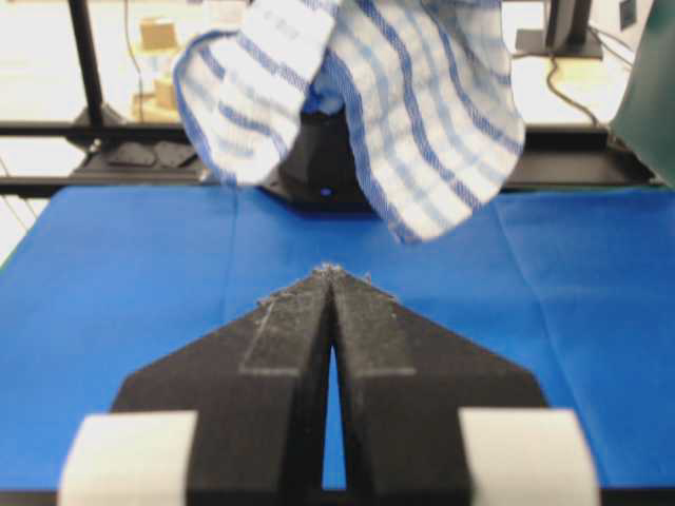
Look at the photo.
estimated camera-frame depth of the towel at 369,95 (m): 0.261
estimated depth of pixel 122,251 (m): 0.688
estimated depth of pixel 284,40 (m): 0.263
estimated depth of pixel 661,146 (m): 0.816
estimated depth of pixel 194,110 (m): 0.302
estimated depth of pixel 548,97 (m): 1.163
